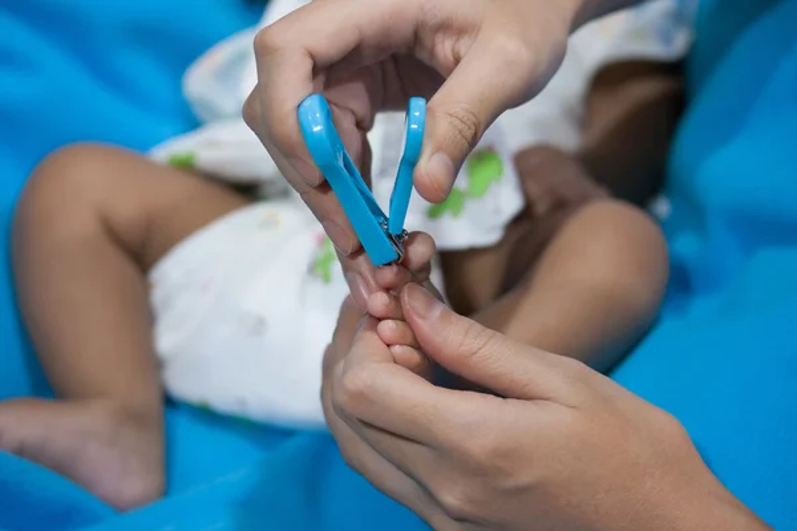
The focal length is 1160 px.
distance from camera to the blue nail clipper at x=354, y=185: 46.0 cm.
object length the blue nail clipper at x=354, y=185: 7.2 cm.
